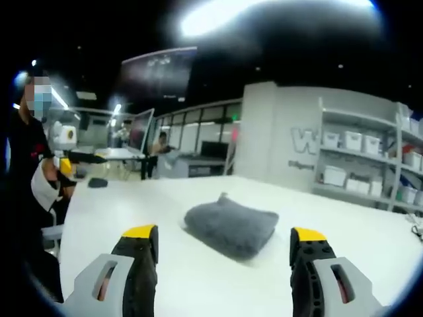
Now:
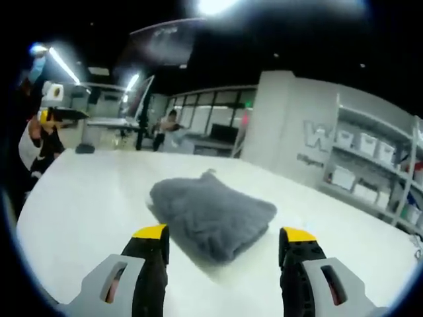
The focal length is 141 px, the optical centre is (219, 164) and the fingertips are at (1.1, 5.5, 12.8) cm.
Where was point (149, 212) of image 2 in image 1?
[186, 234]
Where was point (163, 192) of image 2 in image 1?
[198, 217]
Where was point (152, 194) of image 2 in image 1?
[187, 220]
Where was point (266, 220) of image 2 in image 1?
[272, 226]
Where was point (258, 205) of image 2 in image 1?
[266, 215]
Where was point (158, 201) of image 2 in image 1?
[196, 225]
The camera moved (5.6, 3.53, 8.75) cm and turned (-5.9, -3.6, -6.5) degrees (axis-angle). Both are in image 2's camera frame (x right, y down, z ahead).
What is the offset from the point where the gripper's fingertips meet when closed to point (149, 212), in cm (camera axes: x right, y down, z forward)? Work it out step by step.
In image 1: (186, 234)
Lens distortion: too large to triangulate
Estimated depth ≈ 23.3 cm
Right of the camera ≈ -13.3 cm
Down from the camera ≈ 9.3 cm
Offset = (right, down, depth) - fingertips = (-13.3, 9.3, 23.3) - (1.1, 5.5, 12.8) = (-14.4, 3.8, 10.5) cm
Would the fingertips close on that exact spot? no
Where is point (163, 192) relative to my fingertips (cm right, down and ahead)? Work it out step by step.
In image 1: (198, 217)
Lens distortion: small
Corrected for the turn = (198, 217) rotated by (5.9, 3.6, 6.5) degrees = (203, 199)
Shift in x = 203 - 163 = 40 px
Pixels from centre = 203 - 219 = -16 px
Depth = (focal length × move right - pixels from centre × move ahead) / shift = (141 × 5.6 - (-16) × 8.75) / 40 = (789.6 - (-140)) / 40 = 929.6 / 40 = 23.2 cm
Right of the camera ≈ -9.9 cm
Down from the camera ≈ 5.0 cm
Offset = (right, down, depth) - fingertips = (-9.9, 5.0, 23.2) - (1.1, 5.5, 12.8) = (-11.0, -0.5, 10.4) cm
Would the fingertips close on that exact spot? no
